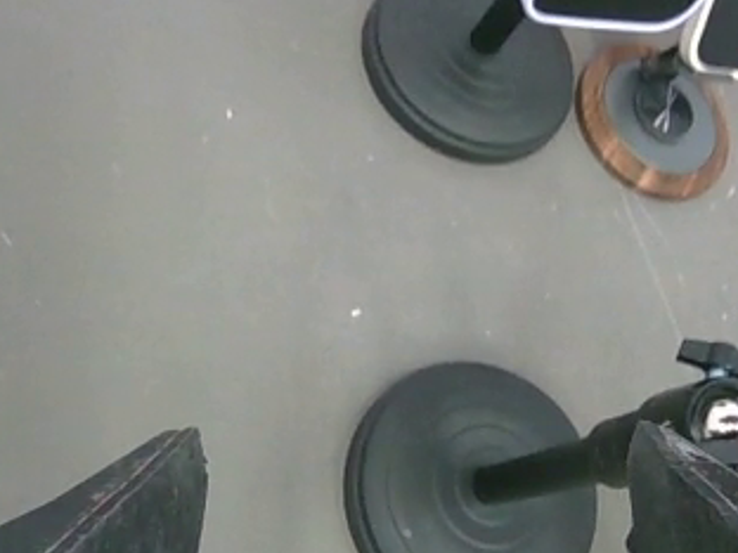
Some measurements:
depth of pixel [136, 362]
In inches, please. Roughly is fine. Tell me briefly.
In camera coordinates, pixel [136, 362] has a depth of 14 in.
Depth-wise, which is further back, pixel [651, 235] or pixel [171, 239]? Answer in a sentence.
In terms of distance to the camera, between pixel [651, 235] and pixel [171, 239] the larger belongs to pixel [651, 235].
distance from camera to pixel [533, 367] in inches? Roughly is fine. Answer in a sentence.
Relative to the camera, pixel [533, 367] sits at a depth of 17 in.
